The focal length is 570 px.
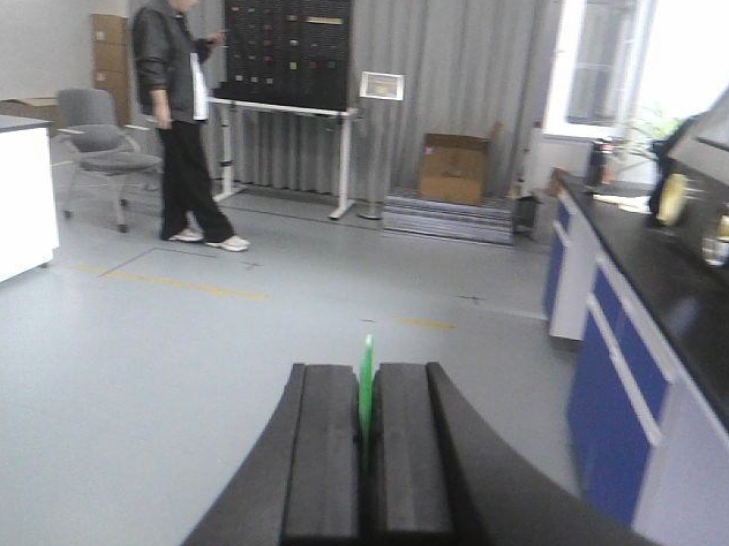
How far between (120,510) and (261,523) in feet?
5.372

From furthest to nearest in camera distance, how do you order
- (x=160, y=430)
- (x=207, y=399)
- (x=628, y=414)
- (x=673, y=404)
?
(x=207, y=399) → (x=160, y=430) → (x=628, y=414) → (x=673, y=404)

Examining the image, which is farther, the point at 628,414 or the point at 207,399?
the point at 207,399

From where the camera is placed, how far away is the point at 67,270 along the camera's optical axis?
298.6 cm

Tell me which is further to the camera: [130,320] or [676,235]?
[130,320]

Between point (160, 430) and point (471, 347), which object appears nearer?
point (160, 430)

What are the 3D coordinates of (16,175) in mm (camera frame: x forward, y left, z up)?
(2662, 1616, 455)

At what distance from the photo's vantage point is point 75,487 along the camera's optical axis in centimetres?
154.4

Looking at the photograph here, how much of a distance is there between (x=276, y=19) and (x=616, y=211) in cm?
299.2

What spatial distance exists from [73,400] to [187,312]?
746 millimetres

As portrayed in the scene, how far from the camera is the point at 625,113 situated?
259.5 centimetres

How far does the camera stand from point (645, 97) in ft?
8.321

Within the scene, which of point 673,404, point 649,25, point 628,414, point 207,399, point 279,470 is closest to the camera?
point 279,470

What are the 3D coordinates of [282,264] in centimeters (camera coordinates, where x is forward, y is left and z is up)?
(331.6, 48.0, 5.0)

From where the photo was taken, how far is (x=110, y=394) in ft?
6.436

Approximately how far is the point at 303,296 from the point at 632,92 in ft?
5.924

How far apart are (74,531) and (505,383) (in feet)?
4.897

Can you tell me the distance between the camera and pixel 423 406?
105 mm

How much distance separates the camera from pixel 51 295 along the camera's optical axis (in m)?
2.671

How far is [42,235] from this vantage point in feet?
9.514

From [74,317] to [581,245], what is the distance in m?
2.152

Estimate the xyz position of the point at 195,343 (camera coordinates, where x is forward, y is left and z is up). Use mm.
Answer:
(2333, 686, -288)

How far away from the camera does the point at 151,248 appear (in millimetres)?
3393
